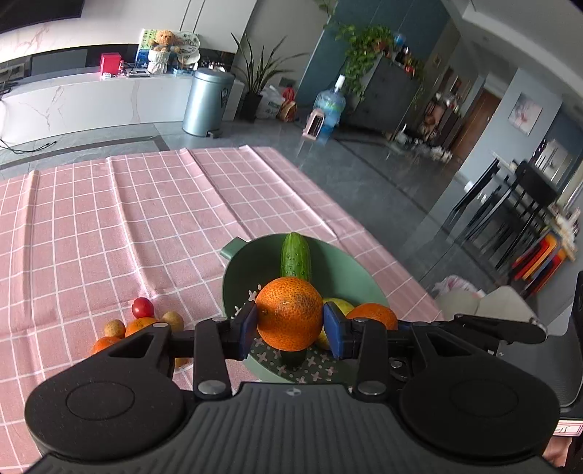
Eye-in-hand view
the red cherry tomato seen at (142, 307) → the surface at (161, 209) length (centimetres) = 19.8
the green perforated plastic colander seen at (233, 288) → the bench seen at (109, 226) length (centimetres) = 22.2
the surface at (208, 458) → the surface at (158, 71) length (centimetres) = 188.0
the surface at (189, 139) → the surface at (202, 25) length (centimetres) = 87.1
